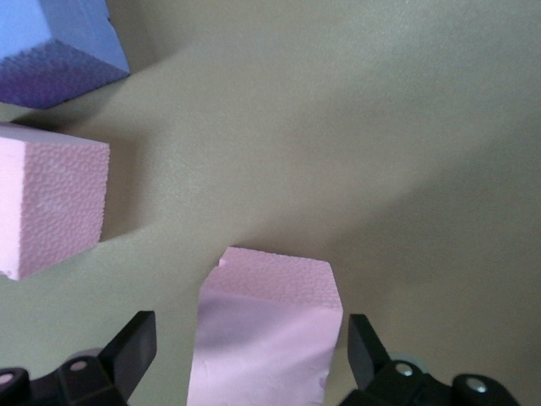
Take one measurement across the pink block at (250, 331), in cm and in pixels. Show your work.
Physical size ≈ 5.6 cm
Endpoints: (198, 325), (335, 341)
Size in the image = √((335 − 198)² + (341 − 325)²) = 138 px
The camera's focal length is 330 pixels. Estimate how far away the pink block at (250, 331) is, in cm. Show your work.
Depth = focal length × physical size ÷ size in the image = 330 × 5.6 ÷ 138 = 13.4 cm
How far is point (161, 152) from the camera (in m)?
0.18
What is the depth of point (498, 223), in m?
0.18
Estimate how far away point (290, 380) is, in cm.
13.4
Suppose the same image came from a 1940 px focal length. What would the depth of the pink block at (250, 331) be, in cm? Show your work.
Depth = focal length × physical size ÷ size in the image = 1940 × 5.6 ÷ 138 = 78.7 cm
